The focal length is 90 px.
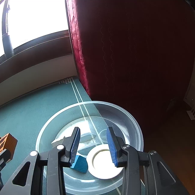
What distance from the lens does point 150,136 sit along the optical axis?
0.822 m

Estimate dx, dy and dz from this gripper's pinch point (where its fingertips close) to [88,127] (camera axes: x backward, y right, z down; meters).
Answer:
(-0.100, -0.020, 0.027)

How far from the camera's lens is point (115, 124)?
0.725 ft

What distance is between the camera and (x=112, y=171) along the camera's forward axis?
113 mm

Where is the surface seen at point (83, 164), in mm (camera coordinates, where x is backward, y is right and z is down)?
(-134, -25, 121)

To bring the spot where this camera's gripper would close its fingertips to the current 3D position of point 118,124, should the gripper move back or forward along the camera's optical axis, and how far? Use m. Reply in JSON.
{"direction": "forward", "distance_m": 0.092}

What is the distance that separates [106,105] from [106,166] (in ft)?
0.499

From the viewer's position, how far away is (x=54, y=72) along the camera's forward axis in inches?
19.63

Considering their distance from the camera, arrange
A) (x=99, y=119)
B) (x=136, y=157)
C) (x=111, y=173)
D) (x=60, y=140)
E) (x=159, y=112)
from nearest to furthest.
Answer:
1. (x=136, y=157)
2. (x=111, y=173)
3. (x=60, y=140)
4. (x=99, y=119)
5. (x=159, y=112)

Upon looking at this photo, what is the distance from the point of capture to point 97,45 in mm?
264

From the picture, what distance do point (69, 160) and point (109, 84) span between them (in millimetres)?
310

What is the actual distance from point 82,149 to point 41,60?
1.652 ft

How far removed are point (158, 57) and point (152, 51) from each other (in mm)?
66

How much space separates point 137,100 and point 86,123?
1.070ft

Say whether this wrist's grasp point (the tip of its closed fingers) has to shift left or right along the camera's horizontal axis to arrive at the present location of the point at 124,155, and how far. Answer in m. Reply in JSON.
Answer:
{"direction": "right", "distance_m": 0.029}

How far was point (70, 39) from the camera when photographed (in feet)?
1.201

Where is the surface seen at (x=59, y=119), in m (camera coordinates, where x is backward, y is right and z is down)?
(-0.228, -0.103, 0.058)

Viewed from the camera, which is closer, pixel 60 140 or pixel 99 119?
pixel 60 140

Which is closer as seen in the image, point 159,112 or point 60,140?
point 60,140

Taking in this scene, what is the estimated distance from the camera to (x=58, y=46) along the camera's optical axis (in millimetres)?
428

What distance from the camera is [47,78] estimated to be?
1.634ft

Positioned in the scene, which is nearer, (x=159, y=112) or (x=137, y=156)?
(x=137, y=156)

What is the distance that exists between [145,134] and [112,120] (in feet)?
2.563

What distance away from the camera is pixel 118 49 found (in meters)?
0.284

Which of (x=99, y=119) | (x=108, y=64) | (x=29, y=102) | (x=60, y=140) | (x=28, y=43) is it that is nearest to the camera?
(x=60, y=140)

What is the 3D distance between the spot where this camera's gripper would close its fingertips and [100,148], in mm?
54

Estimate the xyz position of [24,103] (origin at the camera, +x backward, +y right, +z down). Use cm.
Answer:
(-36.2, -37.1, 2.4)
